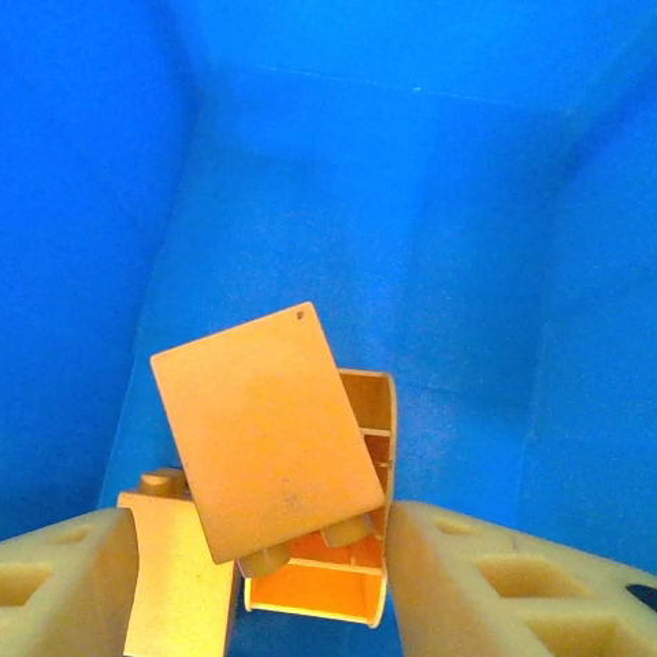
- EE vertical move in image to aim at the tilted orange lego @ <262, 426>: Up
